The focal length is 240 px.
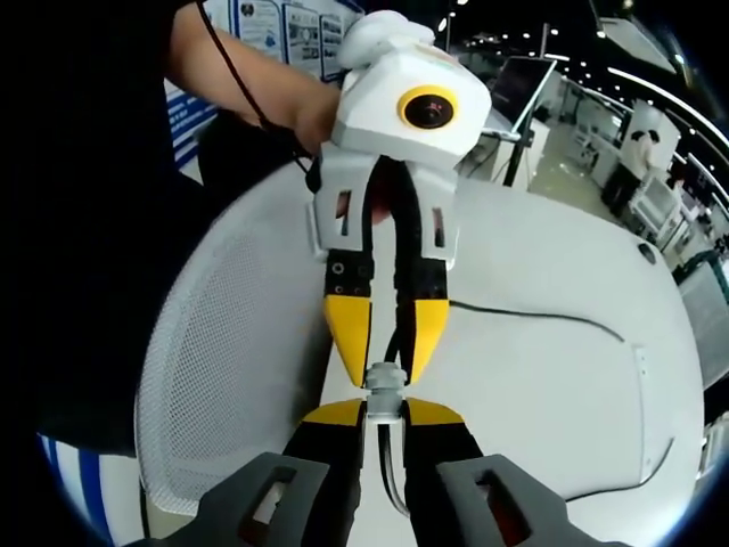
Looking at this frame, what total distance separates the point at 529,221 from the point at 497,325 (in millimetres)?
301

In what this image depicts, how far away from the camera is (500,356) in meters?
0.283

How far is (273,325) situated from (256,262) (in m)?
0.079

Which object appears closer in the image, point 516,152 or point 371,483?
point 371,483

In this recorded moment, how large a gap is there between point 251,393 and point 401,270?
0.709 feet

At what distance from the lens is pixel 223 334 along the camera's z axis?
0.697ft

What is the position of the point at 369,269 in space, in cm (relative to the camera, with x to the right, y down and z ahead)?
(-0.3, -0.7, 11.7)

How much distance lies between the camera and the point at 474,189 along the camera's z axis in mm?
514

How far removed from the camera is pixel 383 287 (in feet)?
1.144

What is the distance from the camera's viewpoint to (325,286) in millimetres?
113

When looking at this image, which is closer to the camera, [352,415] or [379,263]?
[352,415]

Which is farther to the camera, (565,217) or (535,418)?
(565,217)

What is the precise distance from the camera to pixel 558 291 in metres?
0.343

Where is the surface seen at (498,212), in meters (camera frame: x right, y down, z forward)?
(0.269, -0.156, 0.465)

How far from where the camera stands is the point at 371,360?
0.285 metres

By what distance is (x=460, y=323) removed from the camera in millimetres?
314

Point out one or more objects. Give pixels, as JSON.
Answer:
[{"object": "black cable", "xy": [392, 350]}]
